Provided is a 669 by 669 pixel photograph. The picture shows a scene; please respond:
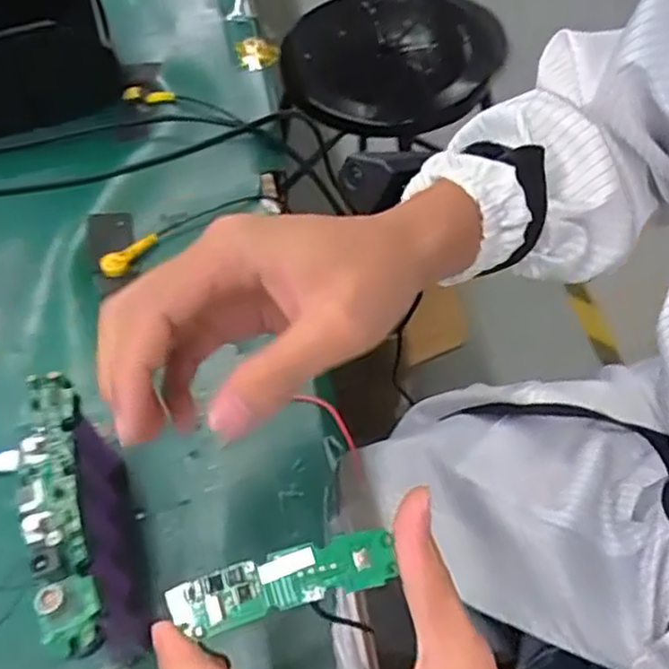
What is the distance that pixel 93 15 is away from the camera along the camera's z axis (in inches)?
21.75

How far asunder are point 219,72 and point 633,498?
429 mm

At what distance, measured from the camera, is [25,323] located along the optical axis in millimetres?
428

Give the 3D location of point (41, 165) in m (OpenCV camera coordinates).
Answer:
(-0.207, -0.119, 0.493)

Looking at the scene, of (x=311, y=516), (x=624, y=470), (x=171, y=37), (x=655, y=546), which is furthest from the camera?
(x=171, y=37)

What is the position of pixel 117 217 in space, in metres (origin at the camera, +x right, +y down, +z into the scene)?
(-0.145, -0.079, 0.469)

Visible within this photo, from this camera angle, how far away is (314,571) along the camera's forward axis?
0.248 m

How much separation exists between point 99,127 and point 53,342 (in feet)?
0.567

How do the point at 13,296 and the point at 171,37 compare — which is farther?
the point at 171,37

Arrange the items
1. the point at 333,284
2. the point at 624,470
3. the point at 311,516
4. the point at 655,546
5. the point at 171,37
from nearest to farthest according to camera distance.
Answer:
the point at 333,284, the point at 311,516, the point at 655,546, the point at 624,470, the point at 171,37

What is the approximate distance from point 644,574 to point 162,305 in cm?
33.9

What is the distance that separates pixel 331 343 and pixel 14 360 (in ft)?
0.821

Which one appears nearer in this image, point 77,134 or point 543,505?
point 543,505

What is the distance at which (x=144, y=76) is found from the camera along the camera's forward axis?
53.1 cm

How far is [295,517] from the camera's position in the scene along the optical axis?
365 mm

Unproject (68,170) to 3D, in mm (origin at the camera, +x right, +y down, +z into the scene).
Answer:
(-187, -115, 491)

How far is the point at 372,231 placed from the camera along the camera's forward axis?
280 millimetres

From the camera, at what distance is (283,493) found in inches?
14.60

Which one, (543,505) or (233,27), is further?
(233,27)

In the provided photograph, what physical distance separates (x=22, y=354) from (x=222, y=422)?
233 mm

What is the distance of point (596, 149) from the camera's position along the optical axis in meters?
0.350

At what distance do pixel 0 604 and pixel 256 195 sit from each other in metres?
0.280

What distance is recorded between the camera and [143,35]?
564 mm
